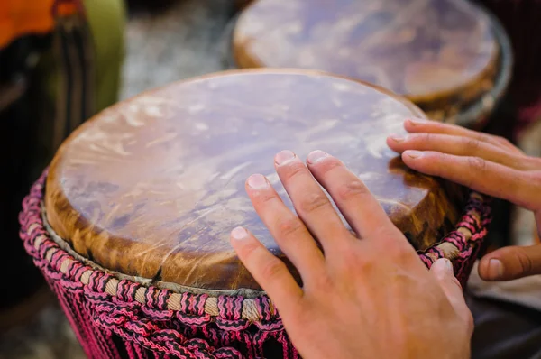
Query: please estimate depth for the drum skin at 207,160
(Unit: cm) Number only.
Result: 60.3
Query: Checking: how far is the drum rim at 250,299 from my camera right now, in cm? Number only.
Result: 52.5
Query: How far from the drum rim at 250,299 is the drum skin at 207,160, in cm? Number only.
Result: 12.8
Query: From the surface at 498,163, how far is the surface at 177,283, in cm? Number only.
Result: 26.3
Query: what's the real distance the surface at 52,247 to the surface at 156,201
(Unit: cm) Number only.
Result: 8.6
